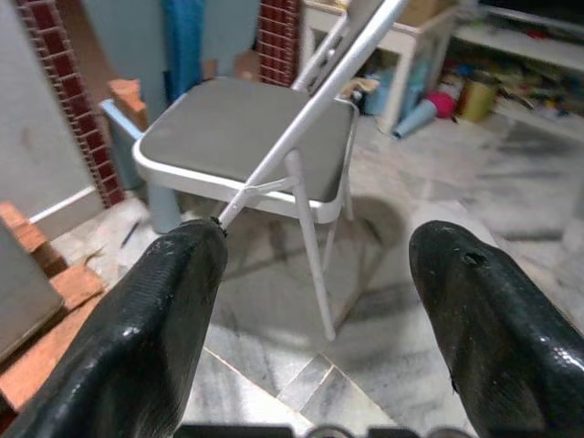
- What depth does the camera see the surface at (382, 230) at?
A: 108.5 centimetres B: 189.0 centimetres
- A
- Distance of the surface at (382, 230) relative to the surface at (125, 229)?
A: 39.0 centimetres B: 141.5 centimetres C: 269.6 centimetres D: 74.3 centimetres
- D
- nearer the camera? the surface at (419, 393) or the surface at (125, 229)
A: the surface at (125, 229) B: the surface at (419, 393)
- B
- Would the surface at (565, 245) be more than 72 centimetres from the camera in this shot?
A: No B: Yes
- B
- How far is the surface at (63, 301) from me, looking through this camera?
A: 112.1 centimetres B: 65.1 centimetres
- B
- For this image, is the surface at (277, 383) less than 60 centimetres away from the camera?
A: No B: Yes
- A
